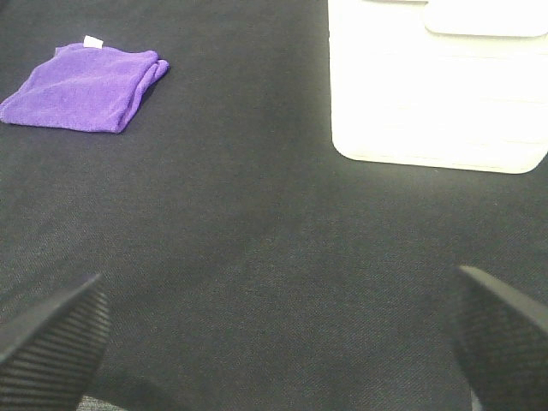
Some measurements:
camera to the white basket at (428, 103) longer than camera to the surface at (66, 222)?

no

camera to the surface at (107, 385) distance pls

33.9 cm

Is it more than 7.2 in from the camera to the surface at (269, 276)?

yes

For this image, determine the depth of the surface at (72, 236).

43.0 cm

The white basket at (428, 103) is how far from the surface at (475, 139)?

6.8 cm

